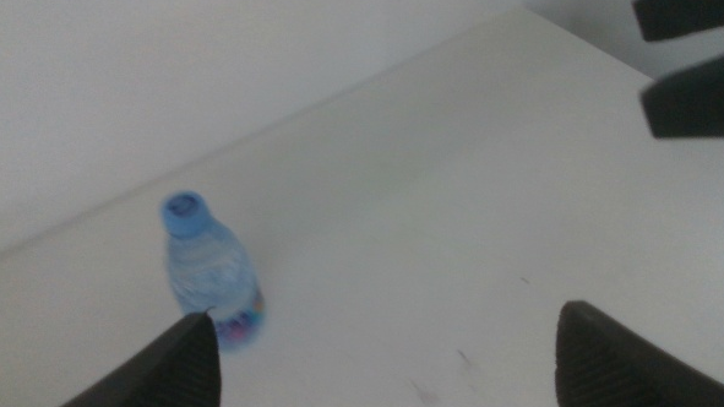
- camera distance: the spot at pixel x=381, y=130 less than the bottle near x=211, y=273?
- No.
